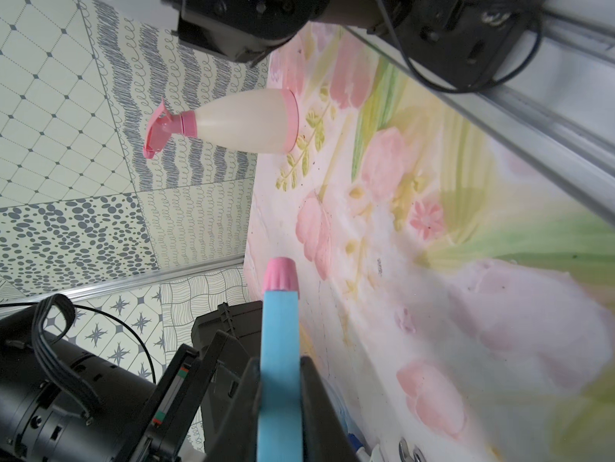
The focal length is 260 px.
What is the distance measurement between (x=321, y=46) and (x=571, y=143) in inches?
9.45

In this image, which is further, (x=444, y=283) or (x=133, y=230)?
(x=133, y=230)

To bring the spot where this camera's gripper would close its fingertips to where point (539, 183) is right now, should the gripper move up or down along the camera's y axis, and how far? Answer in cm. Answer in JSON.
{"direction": "up", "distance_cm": 7.1}

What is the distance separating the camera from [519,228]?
155 mm

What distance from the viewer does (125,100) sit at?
42.2 centimetres

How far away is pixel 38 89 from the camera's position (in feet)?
1.17

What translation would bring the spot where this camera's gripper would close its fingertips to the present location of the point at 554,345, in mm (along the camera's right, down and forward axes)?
(137, 7, 54)

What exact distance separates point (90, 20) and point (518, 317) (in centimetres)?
56.8

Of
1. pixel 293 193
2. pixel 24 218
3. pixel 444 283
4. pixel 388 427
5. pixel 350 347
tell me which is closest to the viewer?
pixel 444 283

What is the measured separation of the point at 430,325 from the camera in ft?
0.71

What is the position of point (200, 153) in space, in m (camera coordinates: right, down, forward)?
(-0.243, -0.165, 0.561)

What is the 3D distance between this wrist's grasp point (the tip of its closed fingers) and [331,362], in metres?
0.31

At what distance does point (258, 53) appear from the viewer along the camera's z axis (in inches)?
5.35

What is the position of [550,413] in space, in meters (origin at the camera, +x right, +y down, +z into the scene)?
(0.130, 0.092, 0.157)

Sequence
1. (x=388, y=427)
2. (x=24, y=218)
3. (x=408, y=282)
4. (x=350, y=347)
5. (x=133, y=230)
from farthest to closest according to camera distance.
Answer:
(x=133, y=230)
(x=24, y=218)
(x=350, y=347)
(x=388, y=427)
(x=408, y=282)

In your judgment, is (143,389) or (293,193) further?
(293,193)

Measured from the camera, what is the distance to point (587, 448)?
0.15 meters

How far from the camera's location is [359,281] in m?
0.29

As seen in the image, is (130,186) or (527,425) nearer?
(527,425)

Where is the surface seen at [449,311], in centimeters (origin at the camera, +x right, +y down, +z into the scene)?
(10.1, 5.4, 20.0)

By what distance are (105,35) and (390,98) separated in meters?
0.43

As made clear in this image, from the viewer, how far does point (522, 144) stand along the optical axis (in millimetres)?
147

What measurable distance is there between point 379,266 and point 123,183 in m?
0.56

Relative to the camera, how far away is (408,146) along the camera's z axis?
8.18 inches

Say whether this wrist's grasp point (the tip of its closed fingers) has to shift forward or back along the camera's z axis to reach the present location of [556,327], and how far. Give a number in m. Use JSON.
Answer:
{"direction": "forward", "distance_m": 0.052}

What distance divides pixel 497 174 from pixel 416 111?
0.231 ft

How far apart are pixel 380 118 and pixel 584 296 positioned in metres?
0.16
